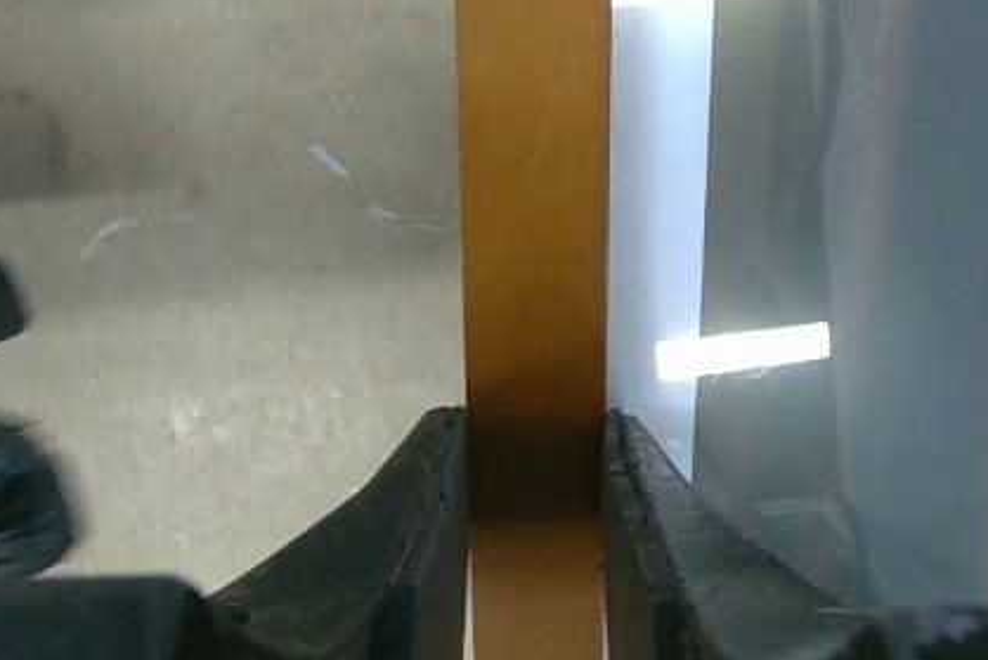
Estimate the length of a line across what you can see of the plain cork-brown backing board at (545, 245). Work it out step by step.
True span: about 1.9 cm
Edge pixels: (464, 246), (605, 245)
Span in the image = sqrt((605 - 464)^2 + (246 - 245)^2) = 141 px
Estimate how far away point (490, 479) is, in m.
0.141
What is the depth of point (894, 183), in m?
0.199
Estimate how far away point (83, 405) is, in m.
0.210
